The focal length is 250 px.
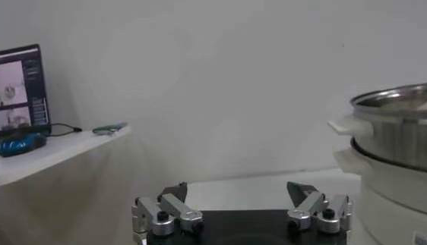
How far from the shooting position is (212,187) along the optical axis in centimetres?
68.5

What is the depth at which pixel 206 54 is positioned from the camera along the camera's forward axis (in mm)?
690

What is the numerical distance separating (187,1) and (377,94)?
515 mm

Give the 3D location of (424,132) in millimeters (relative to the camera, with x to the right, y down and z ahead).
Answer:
(239, 11, 269)

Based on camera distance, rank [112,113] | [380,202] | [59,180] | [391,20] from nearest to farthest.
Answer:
[380,202]
[391,20]
[112,113]
[59,180]

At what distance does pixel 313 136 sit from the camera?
67.5cm

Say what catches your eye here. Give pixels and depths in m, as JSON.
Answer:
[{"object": "steamer", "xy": [412, 134], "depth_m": 0.281}]

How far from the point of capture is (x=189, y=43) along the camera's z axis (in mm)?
694

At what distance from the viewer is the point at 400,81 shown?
610mm

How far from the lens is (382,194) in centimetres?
34.2

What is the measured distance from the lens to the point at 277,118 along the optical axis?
0.69 m

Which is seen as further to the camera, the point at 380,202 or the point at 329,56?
the point at 329,56

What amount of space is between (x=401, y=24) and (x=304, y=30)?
0.23 metres

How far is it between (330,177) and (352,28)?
380 mm

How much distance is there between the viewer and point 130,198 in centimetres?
80.7

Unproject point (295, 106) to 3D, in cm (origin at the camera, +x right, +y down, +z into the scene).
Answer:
(22.2, -4.3, 67.0)

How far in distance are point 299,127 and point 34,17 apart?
838 millimetres

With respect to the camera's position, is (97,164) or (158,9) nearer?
(158,9)
